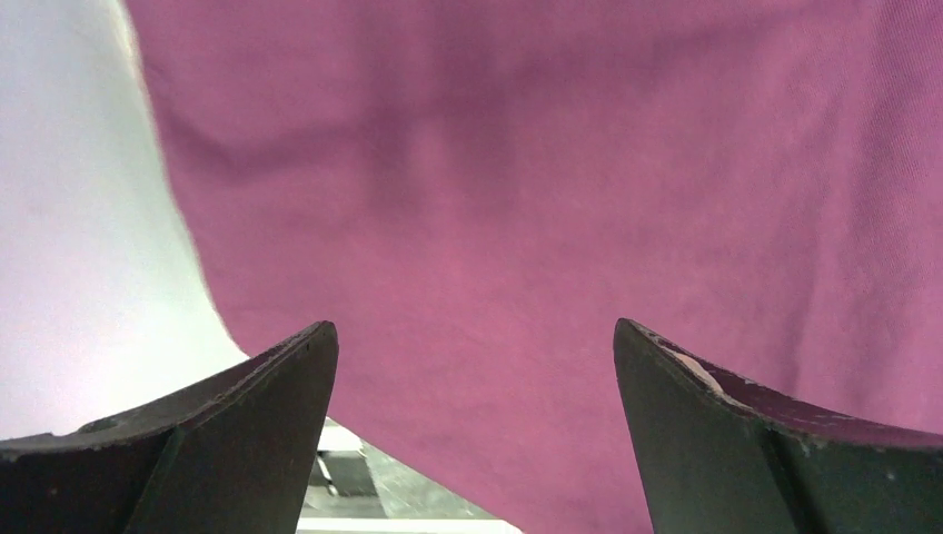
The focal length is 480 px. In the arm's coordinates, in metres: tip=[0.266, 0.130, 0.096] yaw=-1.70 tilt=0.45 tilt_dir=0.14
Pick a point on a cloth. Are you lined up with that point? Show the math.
Cloth: at (479, 175)
Where the gripper would land: (497, 228)
Error right in the image ≈ -0.007 m
Error up in the image ≈ 0.026 m
Image right, in the arm's axes = (cos(yaw), sin(yaw)) = (cos(-1.70), sin(-1.70)) = (-0.129, -0.992)
Image up, in the arm's axes = (-sin(yaw), cos(yaw)) = (0.992, -0.129)
Move = error right * image right + error up * image up = -0.007 * (-0.129, -0.992) + 0.026 * (0.992, -0.129) = (0.027, 0.004) m
Goal = tip + move = (0.266, 0.130) + (0.027, 0.004) = (0.293, 0.134) m
Distance to move = sqrt(0.027^2 + 0.004^2) = 0.027 m
Lined up (within 0.02 m)? 0.027 >= 0.02, so no
